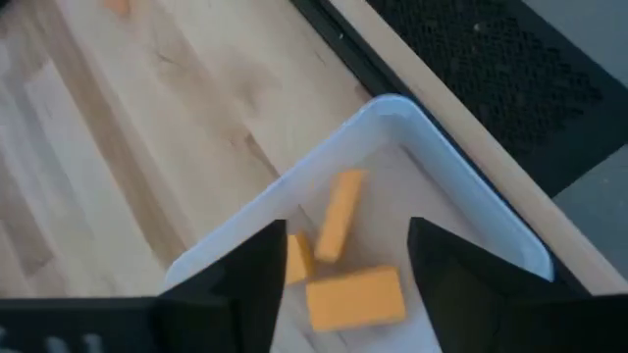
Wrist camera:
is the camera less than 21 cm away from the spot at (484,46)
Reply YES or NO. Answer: NO
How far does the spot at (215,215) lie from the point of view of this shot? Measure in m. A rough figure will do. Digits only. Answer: 0.27
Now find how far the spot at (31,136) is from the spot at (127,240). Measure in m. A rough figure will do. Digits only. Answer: 0.17
